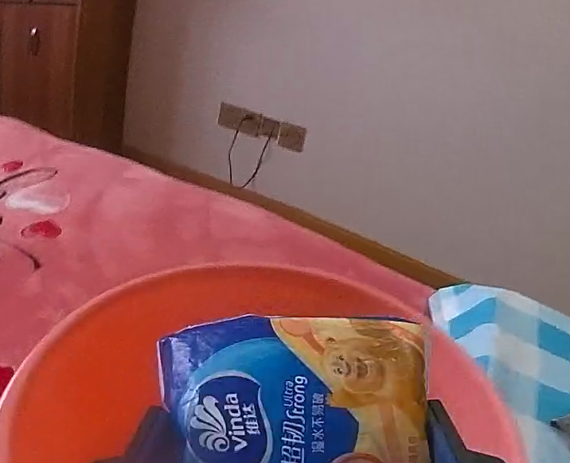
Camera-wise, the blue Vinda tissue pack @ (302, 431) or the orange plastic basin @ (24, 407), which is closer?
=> Should be the blue Vinda tissue pack.
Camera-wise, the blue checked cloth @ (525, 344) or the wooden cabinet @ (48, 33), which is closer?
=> Should be the blue checked cloth.
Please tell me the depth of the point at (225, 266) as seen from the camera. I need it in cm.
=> Its depth is about 26.1 centimeters.
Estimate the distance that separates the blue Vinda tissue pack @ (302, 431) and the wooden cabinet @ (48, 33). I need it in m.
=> About 1.942 meters, straight-line.
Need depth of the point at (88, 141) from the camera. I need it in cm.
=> Roughly 185.9 centimeters from the viewpoint.
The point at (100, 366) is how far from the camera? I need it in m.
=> Its depth is about 0.210 meters.
